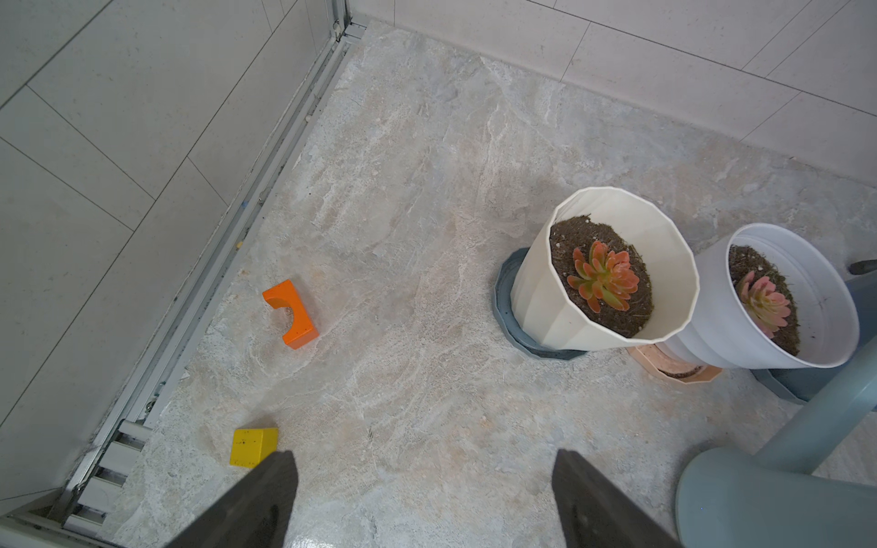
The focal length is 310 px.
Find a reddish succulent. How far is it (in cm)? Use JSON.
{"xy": [607, 280], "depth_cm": 28.0}
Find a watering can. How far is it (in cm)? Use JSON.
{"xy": [753, 501], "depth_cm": 26.4}
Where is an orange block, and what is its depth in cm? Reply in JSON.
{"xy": [281, 295], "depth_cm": 31.5}
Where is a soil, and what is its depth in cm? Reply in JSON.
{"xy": [573, 233], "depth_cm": 31.0}
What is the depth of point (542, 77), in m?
0.502
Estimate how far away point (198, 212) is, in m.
0.364
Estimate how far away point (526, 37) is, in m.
0.495
